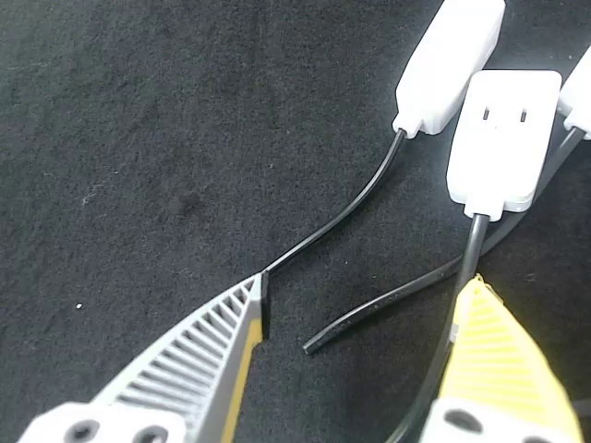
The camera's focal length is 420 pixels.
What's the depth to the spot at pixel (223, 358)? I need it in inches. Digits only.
3.7

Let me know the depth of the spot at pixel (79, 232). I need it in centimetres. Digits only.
19.8

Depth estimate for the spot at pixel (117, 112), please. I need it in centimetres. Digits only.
21.8

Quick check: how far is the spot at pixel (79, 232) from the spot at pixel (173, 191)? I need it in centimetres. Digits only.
4.9

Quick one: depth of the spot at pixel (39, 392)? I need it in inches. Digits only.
6.9

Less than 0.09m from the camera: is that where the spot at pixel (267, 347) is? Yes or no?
No

